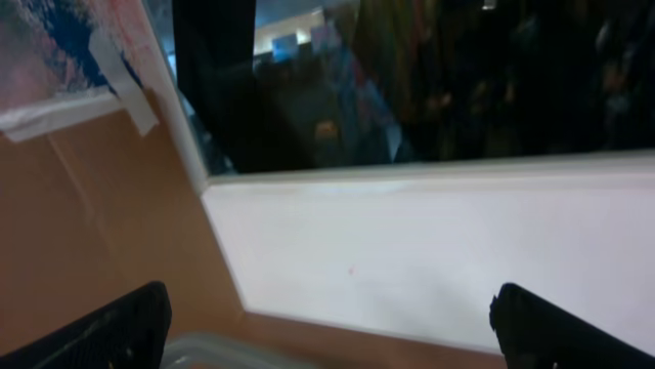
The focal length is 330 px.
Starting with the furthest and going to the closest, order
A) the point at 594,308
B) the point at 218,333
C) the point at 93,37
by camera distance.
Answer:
1. the point at 218,333
2. the point at 93,37
3. the point at 594,308

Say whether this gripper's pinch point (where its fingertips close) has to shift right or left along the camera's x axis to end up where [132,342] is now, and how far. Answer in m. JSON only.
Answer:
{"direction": "left", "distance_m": 0.047}

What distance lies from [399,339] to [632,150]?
0.537m

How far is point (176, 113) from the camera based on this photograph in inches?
28.73

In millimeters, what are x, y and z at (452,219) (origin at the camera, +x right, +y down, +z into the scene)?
(208, 59, 558)

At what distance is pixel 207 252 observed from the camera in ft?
2.609

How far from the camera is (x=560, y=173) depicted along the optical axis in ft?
1.550

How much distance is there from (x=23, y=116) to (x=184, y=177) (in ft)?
0.991

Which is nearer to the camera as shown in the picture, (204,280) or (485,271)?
(485,271)

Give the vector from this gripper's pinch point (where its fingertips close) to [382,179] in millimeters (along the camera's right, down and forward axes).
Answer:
(95, -43, 495)

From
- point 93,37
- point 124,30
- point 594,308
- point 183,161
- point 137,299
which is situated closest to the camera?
point 137,299

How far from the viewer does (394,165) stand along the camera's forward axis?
618 mm

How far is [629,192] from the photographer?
17.40 inches

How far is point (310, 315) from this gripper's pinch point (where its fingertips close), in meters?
0.762

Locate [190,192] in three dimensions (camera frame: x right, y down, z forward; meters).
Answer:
(-0.317, 0.017, 0.760)

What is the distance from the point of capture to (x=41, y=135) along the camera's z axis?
50.1cm

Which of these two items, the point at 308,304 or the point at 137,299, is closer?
the point at 137,299

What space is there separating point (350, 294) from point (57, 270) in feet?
1.727

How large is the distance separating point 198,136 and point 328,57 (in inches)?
14.75

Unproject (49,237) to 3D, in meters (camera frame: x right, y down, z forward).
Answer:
(-0.432, 0.081, 0.507)

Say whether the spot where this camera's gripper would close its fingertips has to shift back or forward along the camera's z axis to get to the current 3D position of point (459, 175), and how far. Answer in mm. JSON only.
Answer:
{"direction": "forward", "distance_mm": 440}

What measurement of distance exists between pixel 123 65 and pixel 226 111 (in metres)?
0.204

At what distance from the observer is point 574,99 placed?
1.509 ft

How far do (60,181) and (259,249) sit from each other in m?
0.399

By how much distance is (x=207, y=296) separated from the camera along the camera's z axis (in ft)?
2.589

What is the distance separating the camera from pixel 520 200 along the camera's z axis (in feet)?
1.648

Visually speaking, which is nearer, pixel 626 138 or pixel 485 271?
pixel 626 138
